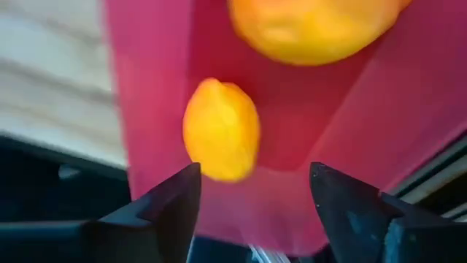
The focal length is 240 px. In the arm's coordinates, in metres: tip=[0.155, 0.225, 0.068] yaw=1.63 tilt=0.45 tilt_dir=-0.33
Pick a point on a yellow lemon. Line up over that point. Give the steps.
Yellow lemon: at (221, 119)
Spot straight below the gripper: (272, 88)
Gap right in the image: about -0.024 m
Gap up in the image: about 0.006 m, ignoring height (the point only appears below the landing spot because of the viewpoint)
Image right, in the arm's axes = (cos(yaw), sin(yaw)) = (cos(1.63), sin(1.63)) = (-0.059, 0.998)
Image up, in the arm's axes = (-sin(yaw), cos(yaw)) = (-0.998, -0.059)
Move = gap right * image right + gap up * image up = -0.024 * (-0.059, 0.998) + 0.006 * (-0.998, -0.059) = (-0.005, -0.024) m
Target = tip + move = (0.155, 0.225) + (-0.005, -0.024) = (0.150, 0.201) m
Distance to move = sqrt((-0.005)^2 + (-0.024)^2) = 0.025 m
Lined up before the move (within 0.02 m)? 0.025 >= 0.02, so no
